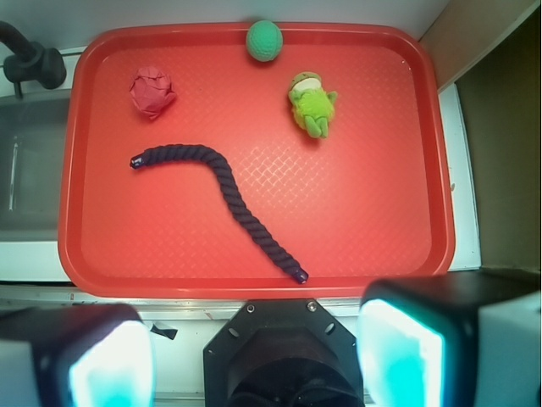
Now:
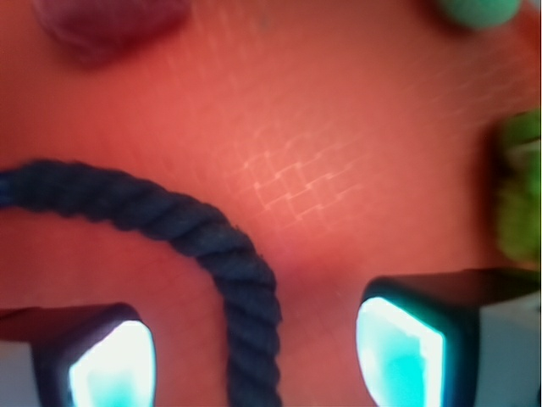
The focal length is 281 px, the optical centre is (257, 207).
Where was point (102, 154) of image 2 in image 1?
[164, 144]
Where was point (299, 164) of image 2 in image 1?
[224, 127]
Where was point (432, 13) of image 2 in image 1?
[254, 64]
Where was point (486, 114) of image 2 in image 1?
[285, 88]
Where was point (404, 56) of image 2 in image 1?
[248, 82]
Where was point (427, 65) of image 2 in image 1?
[257, 82]
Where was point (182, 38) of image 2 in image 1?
[177, 103]
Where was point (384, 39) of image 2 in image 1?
[240, 80]
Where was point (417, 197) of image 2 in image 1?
[268, 124]
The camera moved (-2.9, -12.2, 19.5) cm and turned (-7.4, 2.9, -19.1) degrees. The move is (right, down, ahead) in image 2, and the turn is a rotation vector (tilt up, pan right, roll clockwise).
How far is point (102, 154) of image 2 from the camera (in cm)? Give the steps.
In image 1: (164, 144)
Lens distortion: small
With the camera's turn undone = (164, 144) rotated by (7.4, -2.9, 19.1) degrees = (177, 72)
Disparity in y = 72 - 154 = -82 px
Pixels from centre = 72 - 207 = -135 px
Depth = (focal length · move down - pixels from centre · move ahead) / disparity = (281 · (-12.2) - (-135) · 19.5) / (-82) = (-3428.2 - (-2632.5)) / (-82) = -795.7 / (-82) = 9.7 cm
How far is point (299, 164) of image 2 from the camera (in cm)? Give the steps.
In image 1: (224, 127)
Lens distortion: small
With the camera's turn undone = (224, 127) rotated by (7.4, -2.9, 19.1) degrees = (244, 77)
Disparity in y = 77 - 164 = -87 px
Pixels from centre = 77 - 207 = -130 px
Depth = (focal length · move down - pixels from centre · move ahead) / disparity = (281 · (-12.2) - (-130) · 19.5) / (-87) = (-3428.2 - (-2535)) / (-87) = -893.2 / (-87) = 10.3 cm
